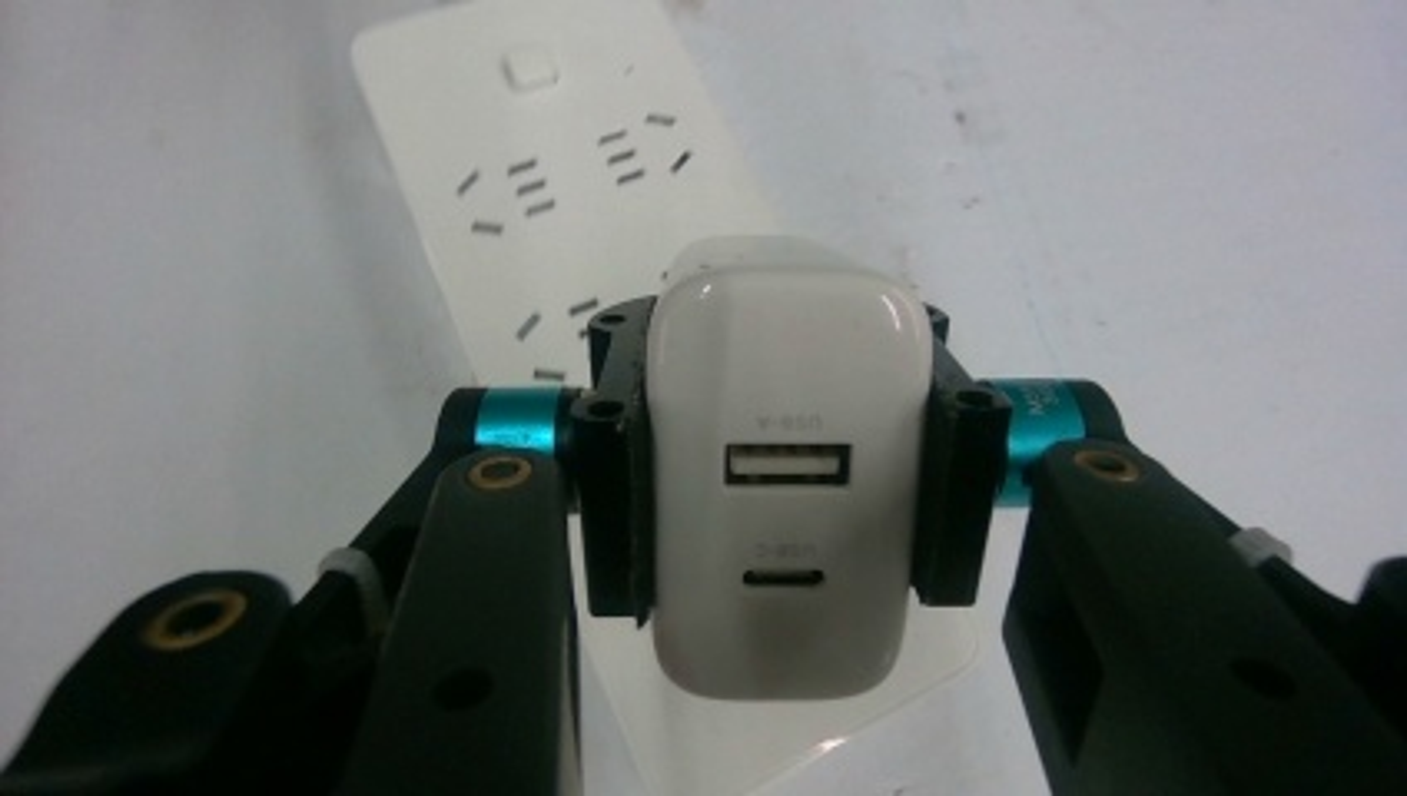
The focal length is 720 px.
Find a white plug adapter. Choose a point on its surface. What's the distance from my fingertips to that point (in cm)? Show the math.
Where the fingertips would meet: pixel (759, 439), depth ≈ 11.2 cm
White plug adapter: pixel (788, 369), depth ≈ 8.4 cm
Forward = object depth − fingertip depth = 8.4 − 11.2 = -2.8 cm
Right of the fingertips ≈ 0.1 cm
Down from the fingertips ≈ -1.0 cm
Straight-line distance = √(forward² + right² + down²) = √((-2.8)² + 0.1² + (-1.0)²) = 3.0 cm
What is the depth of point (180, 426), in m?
0.189
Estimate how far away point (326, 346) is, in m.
0.199
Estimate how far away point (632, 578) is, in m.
0.087
